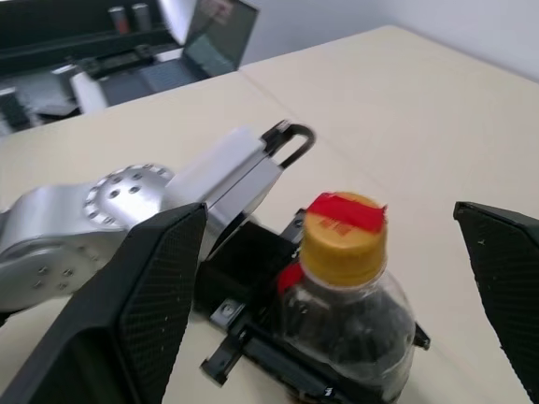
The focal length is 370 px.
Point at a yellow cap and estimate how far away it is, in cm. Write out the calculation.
Location: (341, 253)
Edges: (301, 245), (385, 257)
Span in pixels = sqrt((385 - 301)^2 + (257 - 245)^2) = 85 px
Physical span: about 2.8 cm
Distance from the camera = focal length * physical span / span in pixels = 370 * 2.8 / 85 = 12.2 cm
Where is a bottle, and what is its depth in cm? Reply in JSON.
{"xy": [347, 315], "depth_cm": 13.4}
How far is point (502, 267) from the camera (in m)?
0.081
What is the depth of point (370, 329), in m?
0.136
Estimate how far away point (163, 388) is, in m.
0.071
